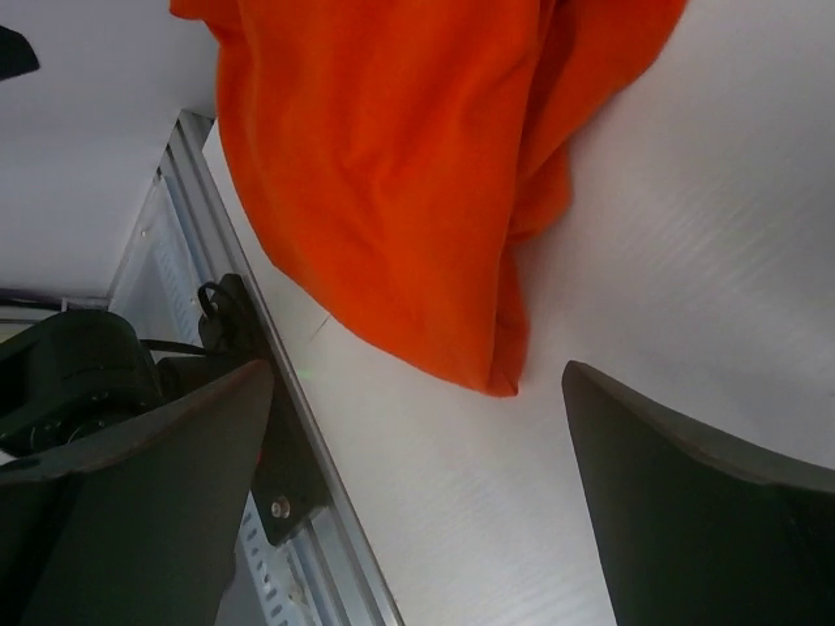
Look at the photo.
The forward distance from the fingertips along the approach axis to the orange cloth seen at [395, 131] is 0.10 m.
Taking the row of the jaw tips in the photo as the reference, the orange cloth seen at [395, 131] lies above it.
